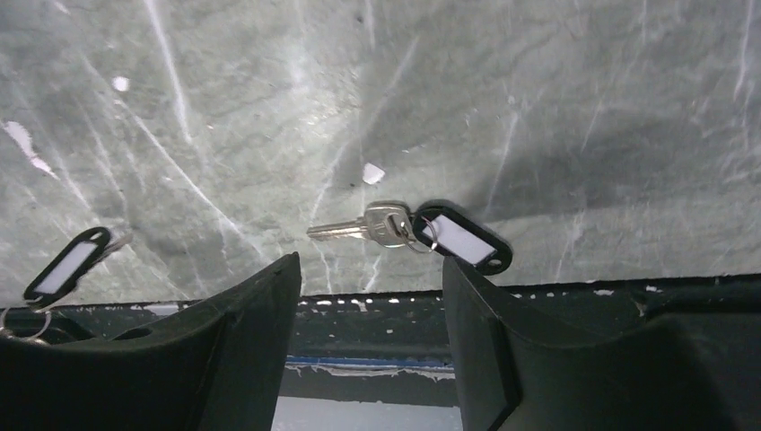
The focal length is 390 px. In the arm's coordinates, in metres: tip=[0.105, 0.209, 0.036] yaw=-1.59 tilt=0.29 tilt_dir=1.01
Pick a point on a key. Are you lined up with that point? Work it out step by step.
Key: pixel (471, 242)
Spot straight below the gripper: (389, 217)
Error right in the picture ≈ 0.036 m
Error up in the picture ≈ -0.007 m
Picture right, in the arm's axes = (cos(yaw), sin(yaw)) = (cos(-1.59), sin(-1.59)) = (-0.019, -1.000)
Picture up, in the arm's axes = (-sin(yaw), cos(yaw)) = (1.000, -0.019)
Move = error right × picture right + error up × picture up = 0.036 × (-0.019, -1.000) + (-0.007) × (1.000, -0.019) = (-0.008, -0.036) m
Target = tip + move = (0.105, 0.209) + (-0.008, -0.036) = (0.097, 0.173) m
Length of the move = √((-0.008)² + (-0.036)²) = 0.037 m
Lined up (within 0.02 m)? 0.037 ≥ 0.02, so no
